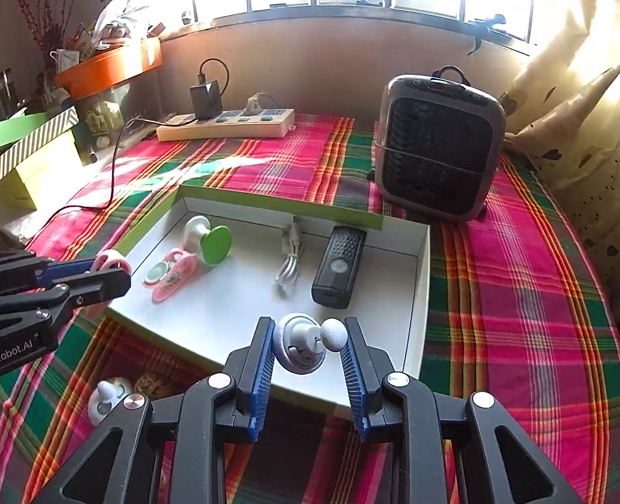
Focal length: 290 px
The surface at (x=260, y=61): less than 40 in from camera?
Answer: Yep.
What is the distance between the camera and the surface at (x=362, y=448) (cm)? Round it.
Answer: 13 cm.
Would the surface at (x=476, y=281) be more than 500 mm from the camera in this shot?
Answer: Nope.
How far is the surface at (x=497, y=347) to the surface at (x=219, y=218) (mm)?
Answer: 273 mm.
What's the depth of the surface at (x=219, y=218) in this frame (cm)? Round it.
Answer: 28 cm.
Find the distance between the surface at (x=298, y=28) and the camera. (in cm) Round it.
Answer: 43 cm.
